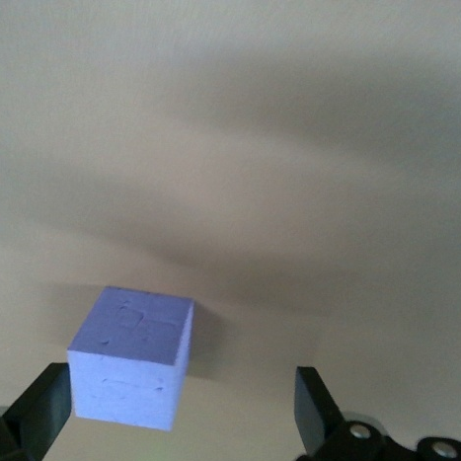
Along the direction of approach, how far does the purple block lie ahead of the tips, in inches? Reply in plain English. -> Approx. 1.7 in.
